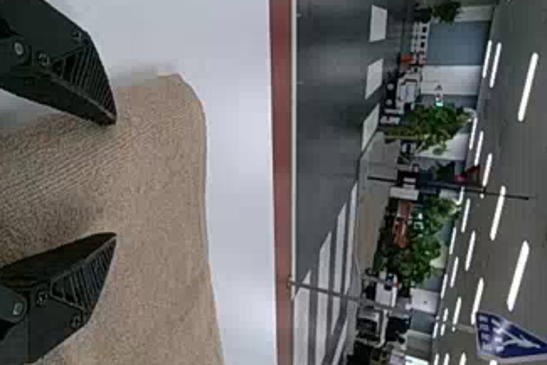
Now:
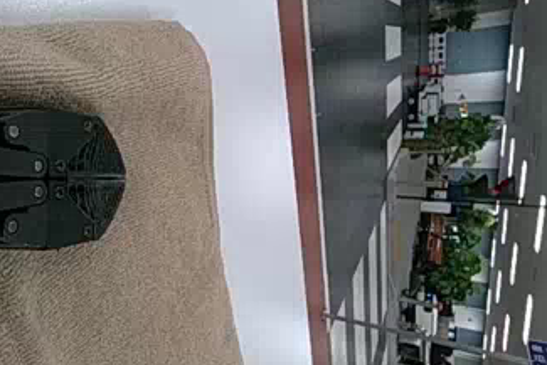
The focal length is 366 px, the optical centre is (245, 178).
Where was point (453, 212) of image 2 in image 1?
[420, 200]
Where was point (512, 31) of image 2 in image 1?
[492, 27]
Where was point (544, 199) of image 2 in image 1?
[504, 189]
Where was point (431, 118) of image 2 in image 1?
[408, 105]
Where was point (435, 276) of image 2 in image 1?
[397, 258]
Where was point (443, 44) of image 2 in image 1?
[426, 34]
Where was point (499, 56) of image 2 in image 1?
[477, 51]
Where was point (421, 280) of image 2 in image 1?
[384, 261]
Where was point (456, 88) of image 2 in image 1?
[434, 79]
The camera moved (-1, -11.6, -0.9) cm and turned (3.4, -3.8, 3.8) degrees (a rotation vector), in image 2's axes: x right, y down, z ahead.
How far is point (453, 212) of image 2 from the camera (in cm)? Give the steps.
Same point in image 1: (420, 200)
Lens distortion: small
With the camera's turn undone = (420, 200) rotated by (-3.4, 3.8, -3.8) degrees = (454, 210)
Shift in y = 210 - 212 = -2 px, too small to triangulate
Estimated depth ≈ 1195.1 cm
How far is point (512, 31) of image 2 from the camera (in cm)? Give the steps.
Same point in image 1: (492, 27)
Lens distortion: small
With the camera's turn undone = (492, 27) rotated by (-3.4, 3.8, -3.8) degrees = (512, 28)
Shift in y = 28 - 31 = -3 px, too small to triangulate
Estimated depth ≈ 1146.7 cm
